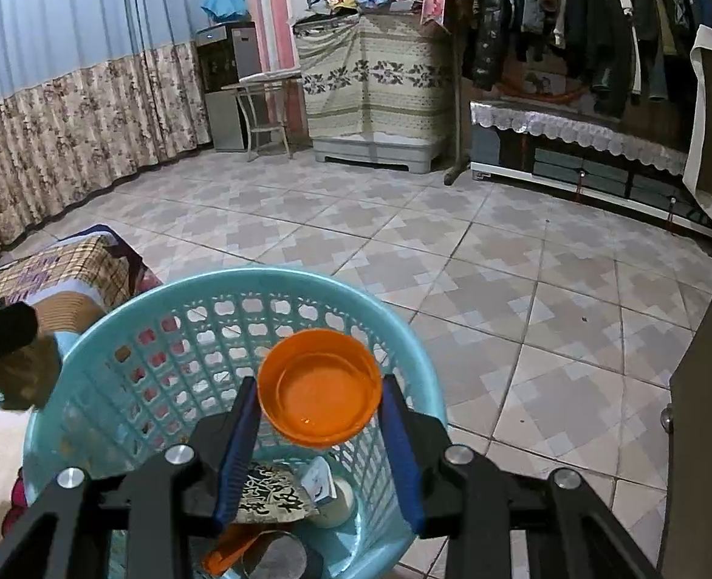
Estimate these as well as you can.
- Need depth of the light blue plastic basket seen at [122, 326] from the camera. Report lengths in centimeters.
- 24.2 cm
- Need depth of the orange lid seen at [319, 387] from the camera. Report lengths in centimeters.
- 12.4 cm
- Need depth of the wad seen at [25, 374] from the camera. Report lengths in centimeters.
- 11.0 cm
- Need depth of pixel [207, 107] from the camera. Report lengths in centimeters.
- 255.4 cm
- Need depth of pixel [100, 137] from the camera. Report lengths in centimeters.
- 202.6 cm
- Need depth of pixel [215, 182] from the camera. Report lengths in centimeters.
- 205.7 cm
